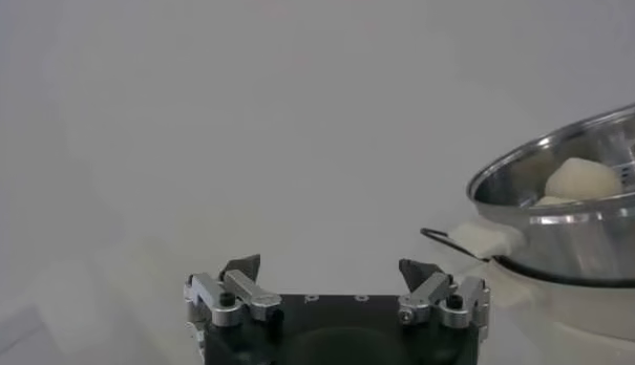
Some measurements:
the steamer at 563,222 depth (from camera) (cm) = 28.8
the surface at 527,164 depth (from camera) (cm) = 45.9
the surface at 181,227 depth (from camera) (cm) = 65.9
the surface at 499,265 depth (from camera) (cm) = 38.0
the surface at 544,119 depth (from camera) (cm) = 63.1
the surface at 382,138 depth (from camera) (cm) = 63.4
